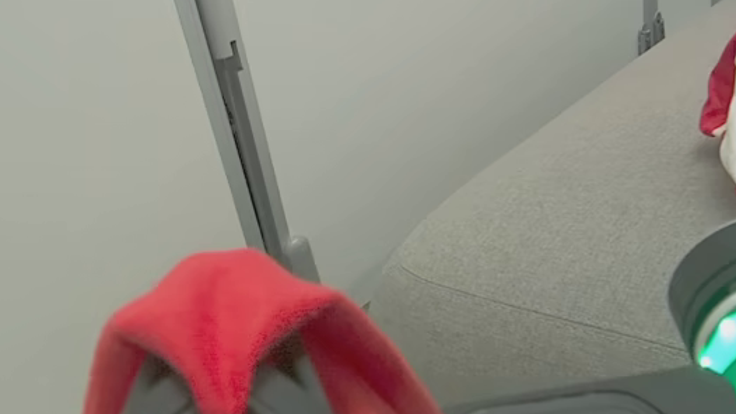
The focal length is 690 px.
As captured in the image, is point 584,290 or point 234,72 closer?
point 584,290

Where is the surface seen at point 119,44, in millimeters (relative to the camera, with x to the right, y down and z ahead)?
(-241, -161, 643)

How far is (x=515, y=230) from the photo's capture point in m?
0.560

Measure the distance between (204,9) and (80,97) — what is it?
0.179m

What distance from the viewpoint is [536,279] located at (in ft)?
1.676

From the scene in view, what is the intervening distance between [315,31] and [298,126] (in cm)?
11.7

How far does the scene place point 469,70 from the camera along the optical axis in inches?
43.87

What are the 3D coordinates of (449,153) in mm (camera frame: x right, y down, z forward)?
(124, -84, 1111)

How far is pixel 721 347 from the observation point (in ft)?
0.504

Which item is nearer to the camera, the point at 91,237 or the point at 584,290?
the point at 584,290

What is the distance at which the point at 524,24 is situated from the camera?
121.4 cm

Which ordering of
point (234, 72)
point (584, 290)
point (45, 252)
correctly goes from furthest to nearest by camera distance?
point (234, 72), point (45, 252), point (584, 290)

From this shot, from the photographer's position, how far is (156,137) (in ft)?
2.265

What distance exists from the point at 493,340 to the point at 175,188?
1.246ft

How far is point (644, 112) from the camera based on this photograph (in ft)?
2.229

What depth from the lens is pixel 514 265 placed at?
1.738ft

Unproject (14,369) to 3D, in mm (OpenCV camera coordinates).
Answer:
(-331, 154, 594)

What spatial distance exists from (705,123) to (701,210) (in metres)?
0.087

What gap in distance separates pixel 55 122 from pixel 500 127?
2.603ft

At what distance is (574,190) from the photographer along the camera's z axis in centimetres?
58.4

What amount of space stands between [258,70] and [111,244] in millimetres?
267

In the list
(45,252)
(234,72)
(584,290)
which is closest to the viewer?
(584,290)
